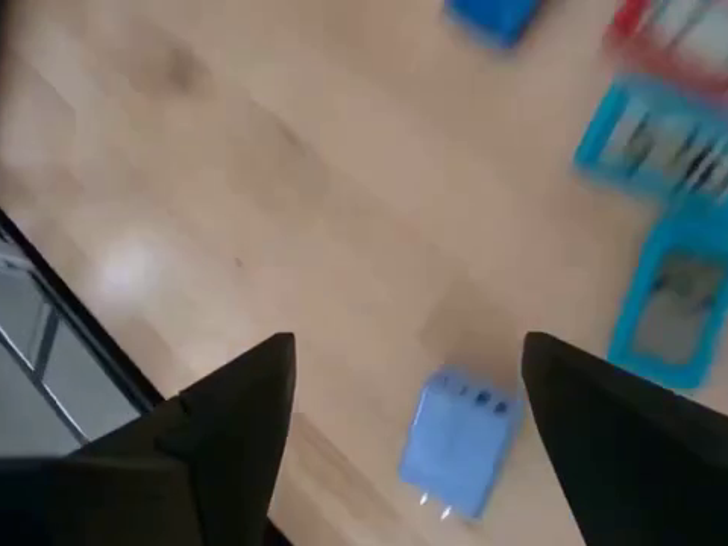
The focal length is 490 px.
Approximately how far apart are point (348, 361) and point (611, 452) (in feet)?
0.696

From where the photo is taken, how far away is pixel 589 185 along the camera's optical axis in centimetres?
20.2

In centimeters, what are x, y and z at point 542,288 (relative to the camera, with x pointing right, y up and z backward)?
(8.0, -0.7, -21.9)

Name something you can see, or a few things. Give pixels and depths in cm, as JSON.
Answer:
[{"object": "plug block", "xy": [461, 445], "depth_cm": 22.3}]

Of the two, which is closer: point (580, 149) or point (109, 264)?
point (580, 149)

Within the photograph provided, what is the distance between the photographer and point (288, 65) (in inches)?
10.39

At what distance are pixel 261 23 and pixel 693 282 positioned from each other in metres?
0.243

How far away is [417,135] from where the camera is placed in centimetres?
23.5

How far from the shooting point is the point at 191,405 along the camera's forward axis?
70mm

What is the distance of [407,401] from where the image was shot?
0.265m

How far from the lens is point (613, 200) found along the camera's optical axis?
0.199 meters

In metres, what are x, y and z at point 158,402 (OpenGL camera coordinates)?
(-0.158, -0.099, -0.379)

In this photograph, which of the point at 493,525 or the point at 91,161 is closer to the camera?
the point at 493,525

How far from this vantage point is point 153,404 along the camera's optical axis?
1.246ft

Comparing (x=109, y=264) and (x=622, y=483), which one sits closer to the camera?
(x=622, y=483)

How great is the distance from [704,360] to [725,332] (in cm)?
1.7

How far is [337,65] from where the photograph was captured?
249 mm

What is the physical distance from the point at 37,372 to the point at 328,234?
2.440 metres
